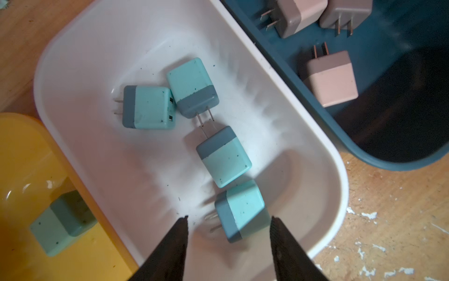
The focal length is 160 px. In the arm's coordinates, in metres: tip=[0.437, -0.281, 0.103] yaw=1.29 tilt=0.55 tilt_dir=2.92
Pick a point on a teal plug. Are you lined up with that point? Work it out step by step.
Teal plug: pixel (243, 208)
Going straight down, the gripper lands at: (229, 196)
Error right in the picture ≈ 0.013 m
Error up in the picture ≈ -0.011 m
Picture right, in the arm's axes = (cos(yaw), sin(yaw)) = (cos(1.29), sin(1.29)) = (0.277, 0.961)
Picture up, in the arm's axes = (-sin(yaw), cos(yaw)) = (-0.961, 0.277)
Move = error right × picture right + error up × picture up = 0.013 × (0.277, 0.961) + (-0.011) × (-0.961, 0.277) = (0.014, 0.009) m
New position = tip + move = (0.437, -0.281) + (0.014, 0.009) = (0.451, -0.272) m
Distance to move = √(0.014² + 0.009²) = 0.017 m
Lined up (within 0.02 m)? 0.017 < 0.02, so yes
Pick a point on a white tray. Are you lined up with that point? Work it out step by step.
White tray: pixel (97, 36)
Going straight down, the gripper lands at: (229, 196)
Error right in the picture ≈ -0.118 m
Error up in the picture ≈ 0.138 m
Picture right, in the arm's axes = (cos(yaw), sin(yaw)) = (cos(1.29), sin(1.29)) = (0.277, 0.961)
Picture up, in the arm's axes = (-sin(yaw), cos(yaw)) = (-0.961, 0.277)
Move = error right × picture right + error up × picture up = -0.118 × (0.277, 0.961) + 0.138 × (-0.961, 0.277) = (-0.165, -0.075) m
New position = tip + move = (0.437, -0.281) + (-0.165, -0.075) = (0.272, -0.356) m
Distance to move = √((-0.165)² + (-0.075)²) = 0.181 m
Lined up (within 0.02 m)? 0.181 ≥ 0.02, so no
